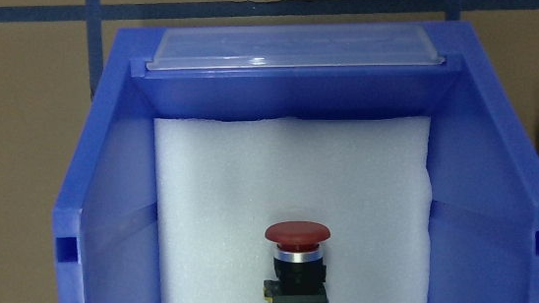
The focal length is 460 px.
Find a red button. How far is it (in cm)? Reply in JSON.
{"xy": [296, 237], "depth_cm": 25.4}
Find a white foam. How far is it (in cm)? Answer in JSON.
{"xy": [235, 178], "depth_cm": 28.5}
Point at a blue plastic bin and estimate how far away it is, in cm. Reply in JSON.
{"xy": [495, 223], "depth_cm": 20.6}
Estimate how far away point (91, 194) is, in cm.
19.4
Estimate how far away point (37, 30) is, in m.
0.305
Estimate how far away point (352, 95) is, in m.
0.261
